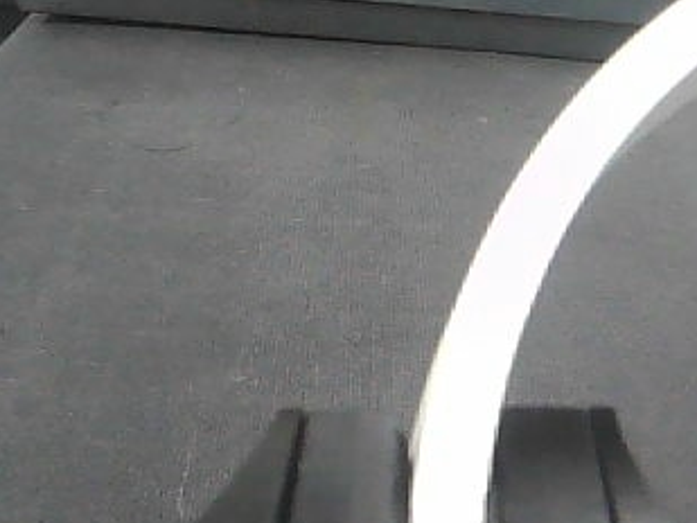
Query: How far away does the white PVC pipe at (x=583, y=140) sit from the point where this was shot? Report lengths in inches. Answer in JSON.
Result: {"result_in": 4.5}
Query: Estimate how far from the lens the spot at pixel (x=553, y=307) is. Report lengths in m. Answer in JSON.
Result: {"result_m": 0.633}
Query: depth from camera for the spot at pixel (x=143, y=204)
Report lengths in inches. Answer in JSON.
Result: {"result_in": 28.1}
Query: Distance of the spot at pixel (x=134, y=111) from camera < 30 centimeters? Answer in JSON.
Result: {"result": false}
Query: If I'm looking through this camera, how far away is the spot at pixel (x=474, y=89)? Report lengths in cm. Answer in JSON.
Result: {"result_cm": 92.8}
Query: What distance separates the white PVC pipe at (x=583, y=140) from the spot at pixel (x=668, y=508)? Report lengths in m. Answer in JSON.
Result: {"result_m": 0.416}
